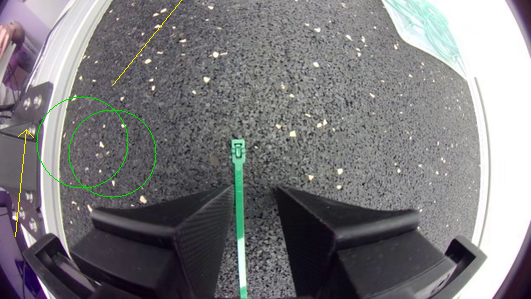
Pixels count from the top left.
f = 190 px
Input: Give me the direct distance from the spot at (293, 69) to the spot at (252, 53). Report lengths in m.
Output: 0.032
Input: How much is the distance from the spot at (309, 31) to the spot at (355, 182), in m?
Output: 0.128
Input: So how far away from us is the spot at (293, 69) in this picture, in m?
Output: 0.131
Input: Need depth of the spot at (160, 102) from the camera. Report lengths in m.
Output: 0.120
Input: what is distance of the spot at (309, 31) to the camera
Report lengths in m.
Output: 0.139
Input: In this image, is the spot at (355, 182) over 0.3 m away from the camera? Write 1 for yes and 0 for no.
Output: 0
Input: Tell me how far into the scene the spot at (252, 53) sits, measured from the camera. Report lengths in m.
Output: 0.130
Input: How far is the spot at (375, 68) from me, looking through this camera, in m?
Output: 0.139
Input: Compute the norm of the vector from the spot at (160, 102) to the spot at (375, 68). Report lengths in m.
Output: 0.181
